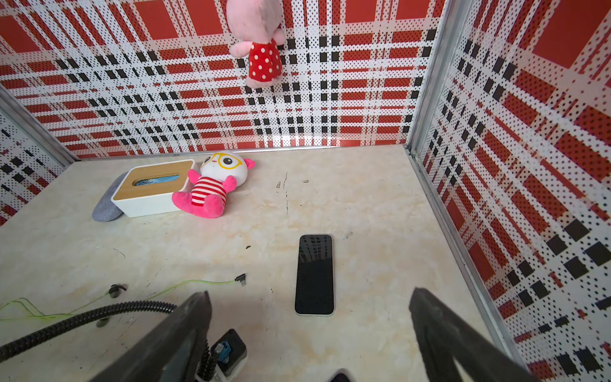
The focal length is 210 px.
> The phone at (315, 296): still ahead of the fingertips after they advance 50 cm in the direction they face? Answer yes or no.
no
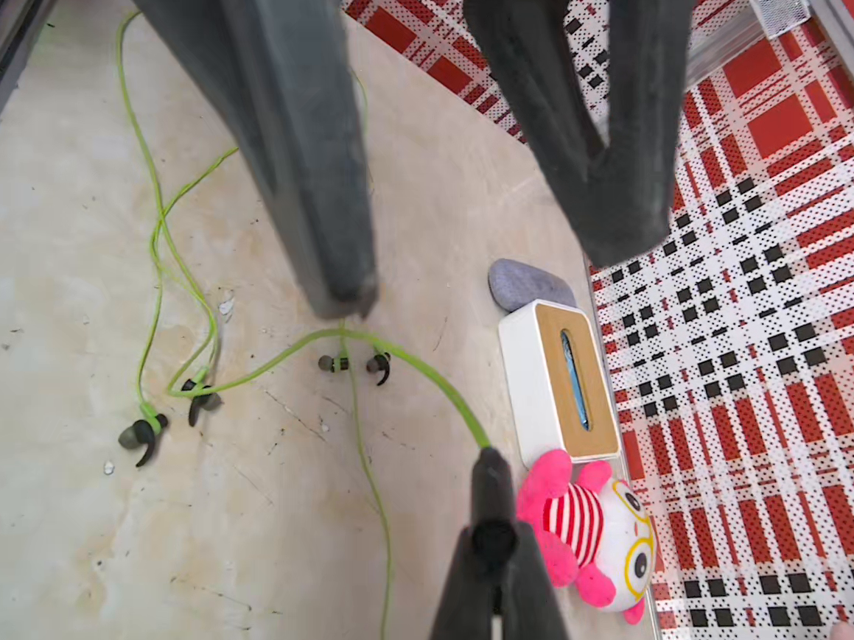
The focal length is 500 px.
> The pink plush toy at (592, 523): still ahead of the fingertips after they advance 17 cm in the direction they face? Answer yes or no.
yes
